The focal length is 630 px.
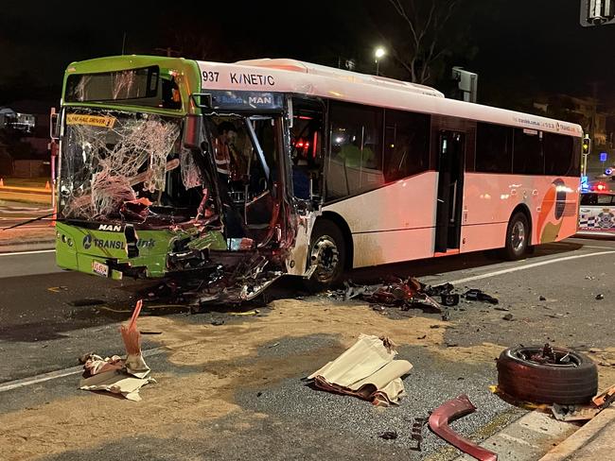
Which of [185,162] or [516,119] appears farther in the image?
[516,119]

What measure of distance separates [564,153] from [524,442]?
485 inches

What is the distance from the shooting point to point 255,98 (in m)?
8.12

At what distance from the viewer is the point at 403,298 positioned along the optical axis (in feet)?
29.1

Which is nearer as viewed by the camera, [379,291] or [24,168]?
[379,291]

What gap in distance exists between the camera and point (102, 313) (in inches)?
314

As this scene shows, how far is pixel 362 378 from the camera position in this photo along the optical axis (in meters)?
5.39

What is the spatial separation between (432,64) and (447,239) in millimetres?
25301

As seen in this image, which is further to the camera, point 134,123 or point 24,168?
point 24,168

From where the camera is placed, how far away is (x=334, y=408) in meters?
4.96

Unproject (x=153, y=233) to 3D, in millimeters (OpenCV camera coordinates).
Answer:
(-1856, 40, 7648)

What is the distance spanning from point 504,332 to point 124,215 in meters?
4.92

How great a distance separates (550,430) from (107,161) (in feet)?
19.9

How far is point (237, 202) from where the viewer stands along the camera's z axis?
834 cm

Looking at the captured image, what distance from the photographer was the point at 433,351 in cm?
668

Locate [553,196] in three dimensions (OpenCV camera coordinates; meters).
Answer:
(5.89, -0.83, 15.21)

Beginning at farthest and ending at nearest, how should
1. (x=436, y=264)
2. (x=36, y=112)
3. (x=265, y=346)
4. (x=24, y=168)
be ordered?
1. (x=36, y=112)
2. (x=24, y=168)
3. (x=436, y=264)
4. (x=265, y=346)

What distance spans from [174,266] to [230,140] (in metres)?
1.82

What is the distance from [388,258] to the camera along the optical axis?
10656 mm

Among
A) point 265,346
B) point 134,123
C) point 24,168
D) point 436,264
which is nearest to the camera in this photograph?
point 265,346

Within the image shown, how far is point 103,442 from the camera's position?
4.20 metres

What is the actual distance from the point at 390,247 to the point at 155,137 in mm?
4557
